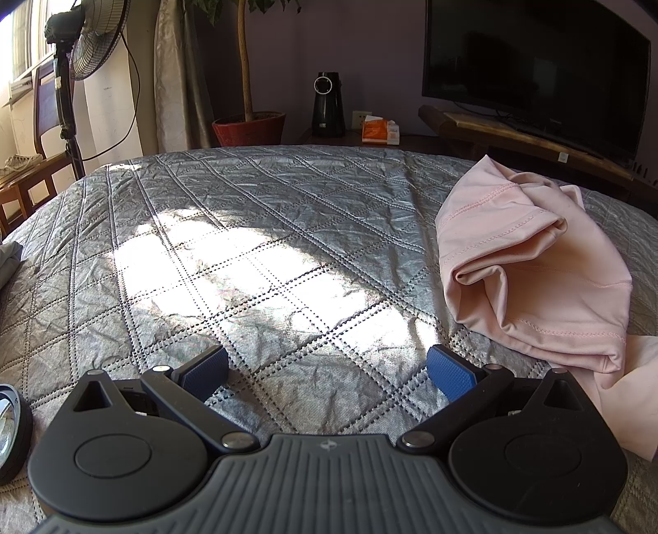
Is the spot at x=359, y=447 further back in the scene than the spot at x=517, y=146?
Nope

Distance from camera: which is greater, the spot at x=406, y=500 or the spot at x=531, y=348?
The spot at x=531, y=348

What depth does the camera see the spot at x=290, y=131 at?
Roughly 1.201 m

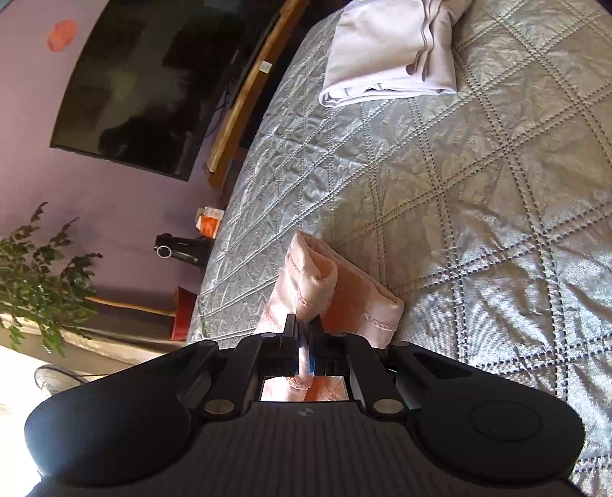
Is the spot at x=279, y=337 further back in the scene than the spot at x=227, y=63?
Nope

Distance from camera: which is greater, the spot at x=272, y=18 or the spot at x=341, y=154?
The spot at x=272, y=18

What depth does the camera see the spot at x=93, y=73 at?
Roughly 0.660 m

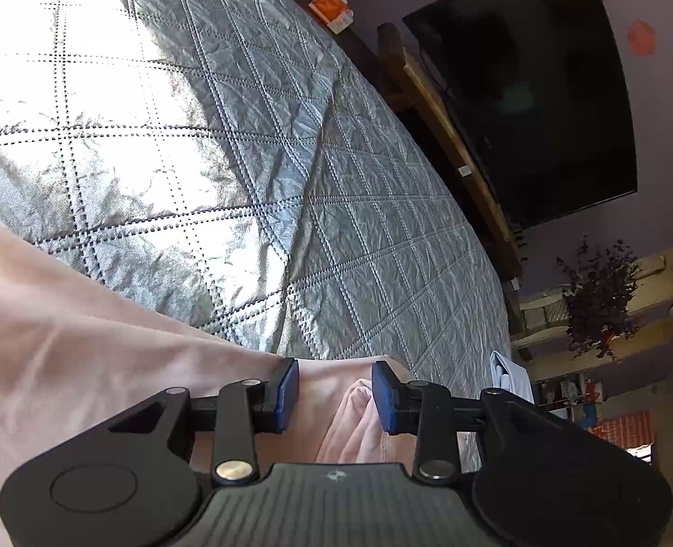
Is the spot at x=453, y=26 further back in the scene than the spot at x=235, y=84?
Yep

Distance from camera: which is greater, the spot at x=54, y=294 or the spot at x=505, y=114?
The spot at x=505, y=114

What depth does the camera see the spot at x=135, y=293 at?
Roughly 0.116 m

